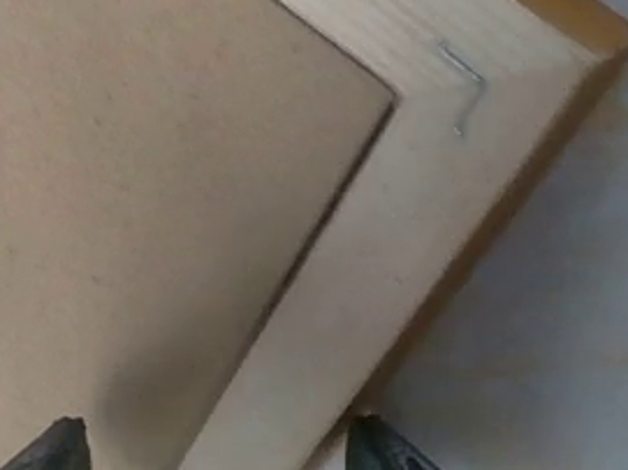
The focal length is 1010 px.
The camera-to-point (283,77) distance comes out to 12.8cm.
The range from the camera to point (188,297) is 14.8cm.
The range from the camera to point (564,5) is 10.9cm.
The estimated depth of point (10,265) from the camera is 16.6cm.
